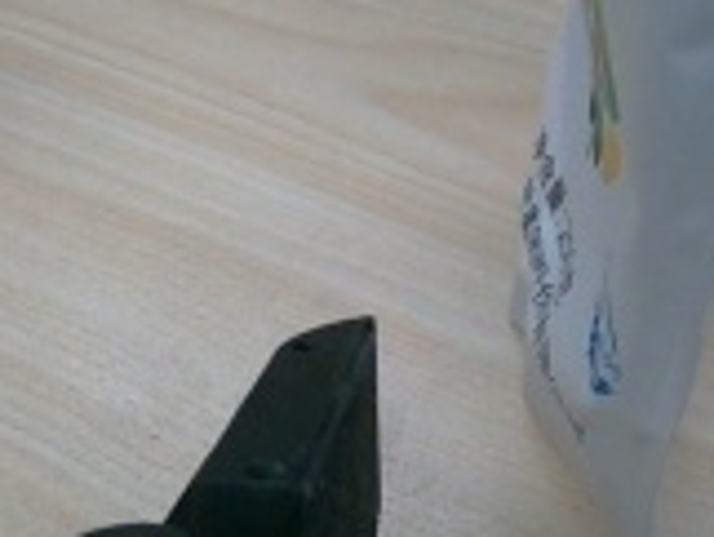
Operator: Estimate how far from the lens point (246,357) is.
Robot: 17.1 centimetres
Operator: I'd like to know which is nearer the camera: point (680,499) or point (516,237).
Robot: point (680,499)
Operator: Measure the straight-line distance from point (512,317) to point (680,499).
Robot: 4.5 centimetres
Operator: how far is point (95,321) from point (516,237) in real life
Robot: 7.8 centimetres
